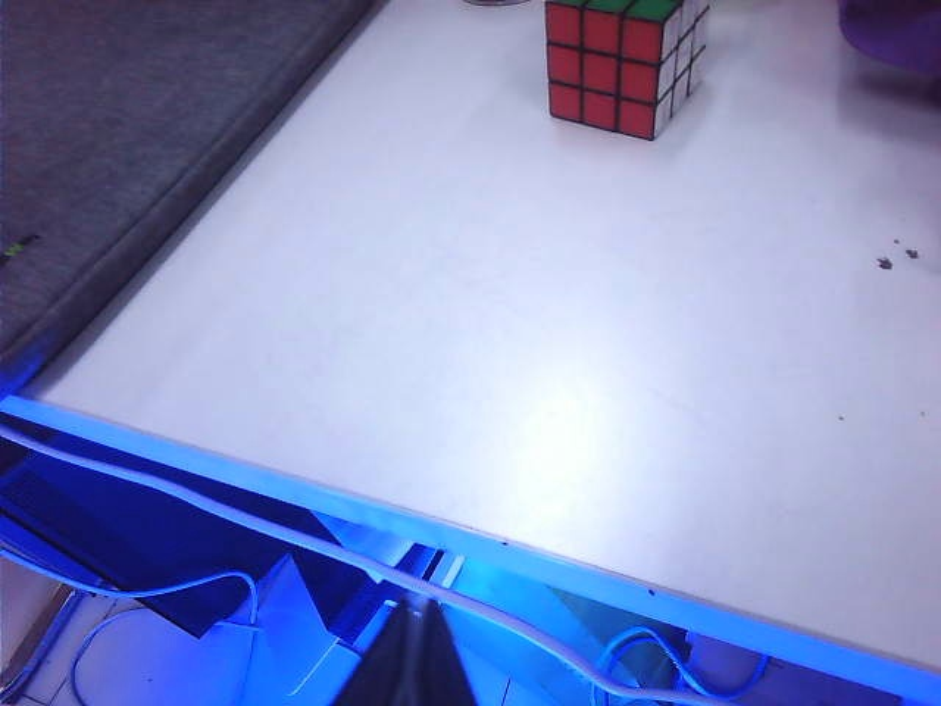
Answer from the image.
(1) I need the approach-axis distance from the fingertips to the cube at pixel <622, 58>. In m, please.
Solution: 0.26
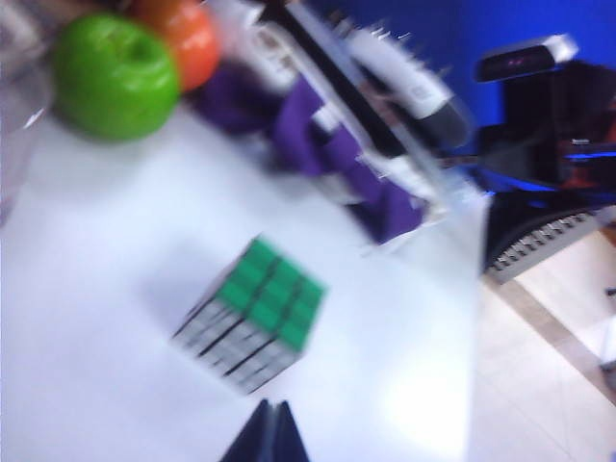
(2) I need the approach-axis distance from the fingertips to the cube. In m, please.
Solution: 0.11
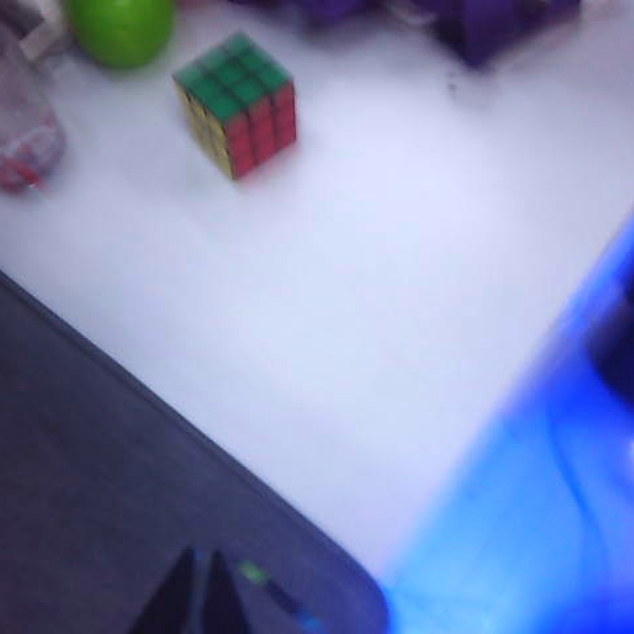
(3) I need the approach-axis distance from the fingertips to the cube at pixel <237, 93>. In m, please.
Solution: 0.33
